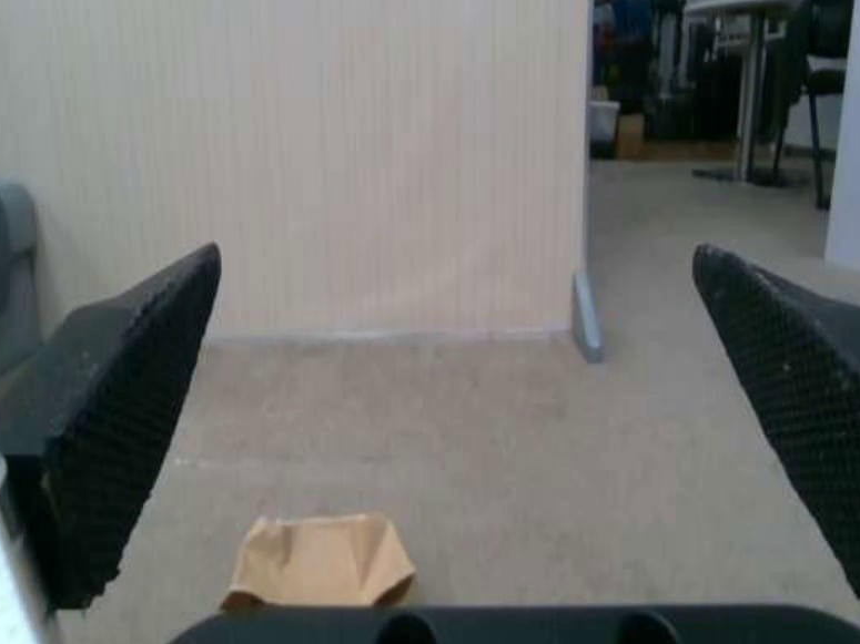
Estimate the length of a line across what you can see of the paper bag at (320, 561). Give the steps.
Real span ≈ 17.2 cm
Edge pixels: (236, 564), (407, 558)
Span in pixels = √((407 − 236)² + (564 − 558)²) = 171 px
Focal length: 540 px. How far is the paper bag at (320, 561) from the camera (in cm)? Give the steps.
Distance = focal length × real span / span in pixels = 540 × 17.2 / 171 = 54.3 cm
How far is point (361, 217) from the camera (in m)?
1.190
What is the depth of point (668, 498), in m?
0.698
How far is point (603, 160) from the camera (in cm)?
374.4
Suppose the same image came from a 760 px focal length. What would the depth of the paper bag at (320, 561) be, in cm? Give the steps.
Distance = focal length × real span / span in pixels = 760 × 17.2 / 171 = 76.4 cm
